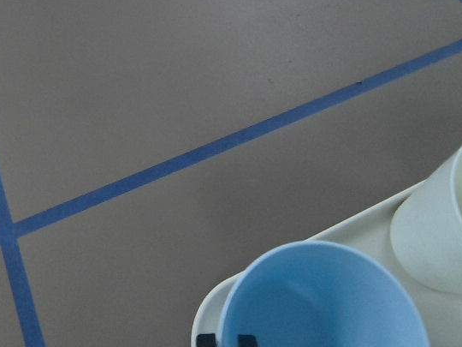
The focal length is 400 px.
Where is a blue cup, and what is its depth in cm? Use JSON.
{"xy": [310, 293], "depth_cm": 21.6}
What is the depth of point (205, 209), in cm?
25.4
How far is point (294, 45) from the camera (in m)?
0.313
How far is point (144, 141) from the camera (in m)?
0.274
